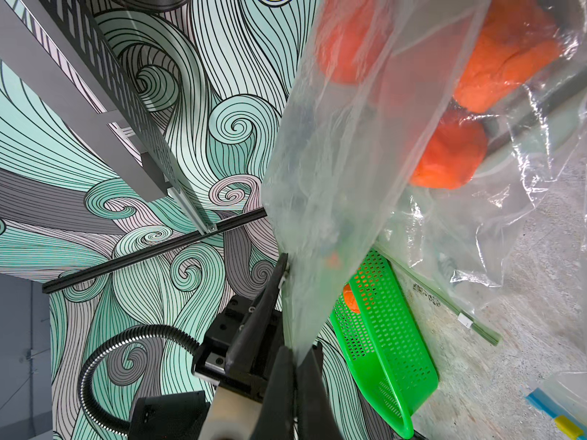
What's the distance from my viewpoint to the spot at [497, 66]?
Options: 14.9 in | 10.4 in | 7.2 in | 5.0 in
7.2 in
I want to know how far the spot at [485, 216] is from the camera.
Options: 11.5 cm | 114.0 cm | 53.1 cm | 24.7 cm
24.7 cm
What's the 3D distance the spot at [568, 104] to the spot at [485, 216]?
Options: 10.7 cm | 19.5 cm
10.7 cm
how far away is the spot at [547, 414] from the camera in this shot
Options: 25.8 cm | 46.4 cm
25.8 cm
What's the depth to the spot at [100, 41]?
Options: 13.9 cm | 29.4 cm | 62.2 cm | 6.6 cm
29.4 cm
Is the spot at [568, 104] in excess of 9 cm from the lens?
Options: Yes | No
Yes
